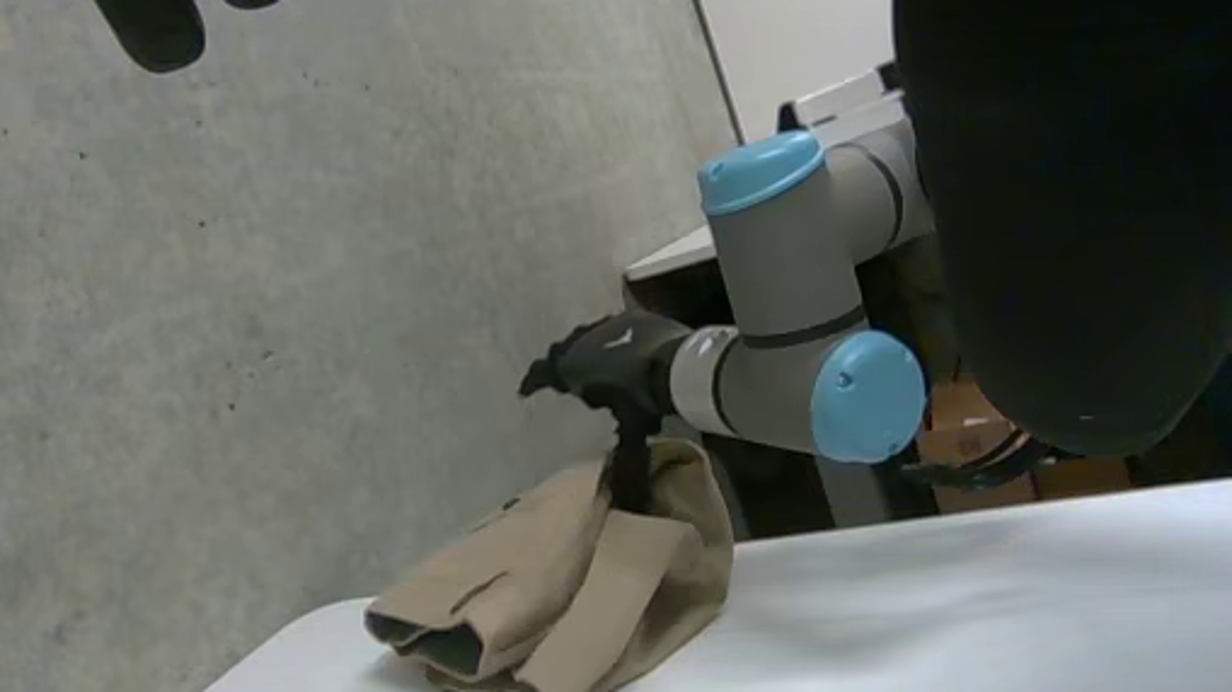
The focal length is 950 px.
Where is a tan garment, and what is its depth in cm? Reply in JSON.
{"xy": [565, 596], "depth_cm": 58.1}
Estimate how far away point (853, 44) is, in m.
2.382
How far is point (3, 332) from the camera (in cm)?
72.5
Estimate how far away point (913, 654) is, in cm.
49.5
